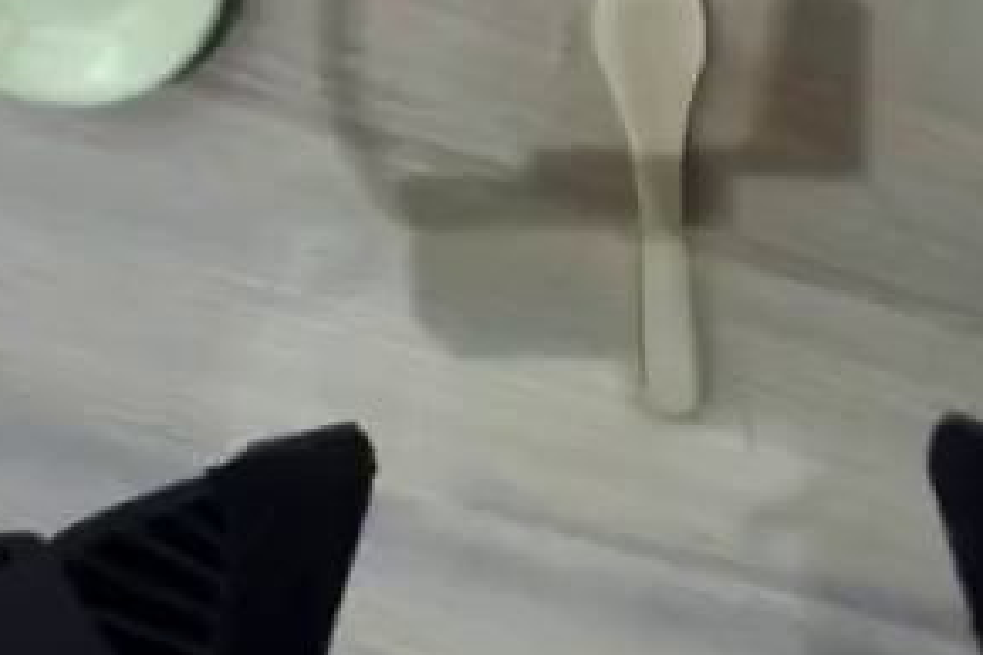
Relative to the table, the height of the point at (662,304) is 0.0 cm.
